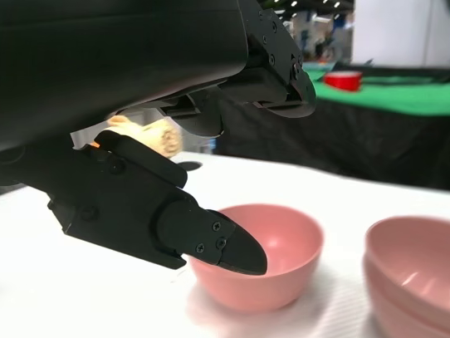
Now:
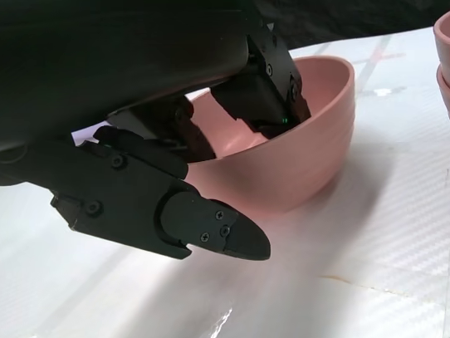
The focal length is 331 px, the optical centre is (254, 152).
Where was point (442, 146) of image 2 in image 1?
[360, 290]
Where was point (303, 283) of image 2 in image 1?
out of view
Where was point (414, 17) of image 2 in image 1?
[364, 157]
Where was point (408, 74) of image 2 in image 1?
[350, 222]
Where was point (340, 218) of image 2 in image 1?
[292, 326]
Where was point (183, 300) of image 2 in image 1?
out of view
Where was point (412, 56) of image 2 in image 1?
[355, 206]
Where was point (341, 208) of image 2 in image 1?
[293, 318]
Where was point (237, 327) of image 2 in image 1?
out of view
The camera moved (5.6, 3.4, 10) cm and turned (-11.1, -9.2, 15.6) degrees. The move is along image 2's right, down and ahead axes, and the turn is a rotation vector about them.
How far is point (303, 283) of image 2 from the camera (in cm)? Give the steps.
Same point in image 1: out of view, so can't triangulate
Depth ≈ 13.2 cm
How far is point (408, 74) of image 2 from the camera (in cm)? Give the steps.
Same point in image 1: (350, 222)
Lens distortion: small
Corrected for the turn = (350, 222) rotated by (11.1, 9.2, -15.6) degrees = (416, 123)
Parallax in y = 123 - 74 = 49 px
Pixels from centre = 123 - 152 = -29 px
Depth = (focal length · move down - pixels from centre · move ahead) / parallax = (331 · 3.4 - (-29) · 10) / 49 = (1125.4 - (-290)) / 49 = 1415.4 / 49 = 28.9 cm
